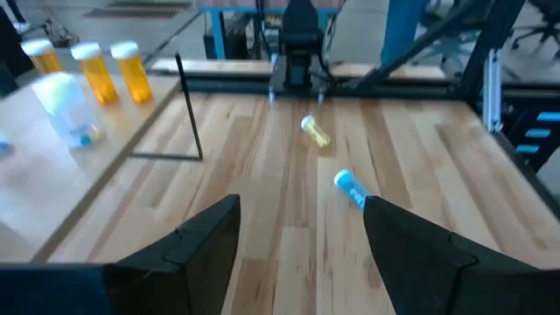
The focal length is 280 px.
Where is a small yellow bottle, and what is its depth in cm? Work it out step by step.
Location: (316, 132)
Edge pixels: (304, 118), (328, 145)
Size in the image = √((328 - 304)² + (145 - 118)²) = 36 px
True size ≈ 6.7 cm
Distance = focal length × true size / size in the image = 280 × 6.7 / 36 = 52.1 cm
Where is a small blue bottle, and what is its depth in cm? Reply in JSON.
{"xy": [352, 189], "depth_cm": 40.4}
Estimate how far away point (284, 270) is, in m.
0.328
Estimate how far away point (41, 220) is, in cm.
20.6
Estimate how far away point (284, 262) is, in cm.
33.6
